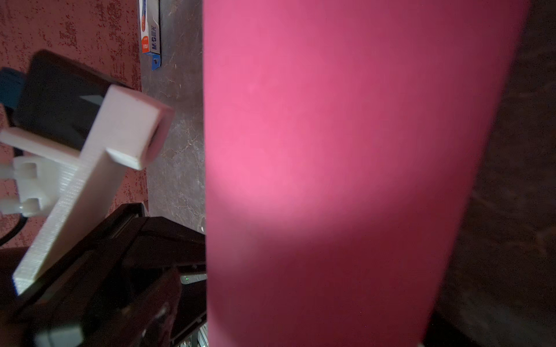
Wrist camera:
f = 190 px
Q: Which one is deeper in the image, the spot at (124,22) or the spot at (53,117)?
A: spot at (124,22)
Q: Give me the depth of the spot at (46,129). (Unit: cm)
A: 8.0
Q: How far away does the spot at (118,212) sit from the point where this was shot (cm)?
A: 13.5
Q: Work out how far the spot at (123,268) is from the camera's viewpoint. (Unit: cm)
A: 9.1
Q: Report the depth value at the spot at (102,99). (Unit: cm)
A: 8.4
Q: depth from camera for the spot at (68,149)
(Unit: cm)
A: 8.3
Q: How far are the spot at (123,268) and the spot at (118,212) from each other (cm)?
A: 6.0
Q: What's the spatial distance between the spot at (53,117) and the spot at (46,129) (cm)?
A: 0.6
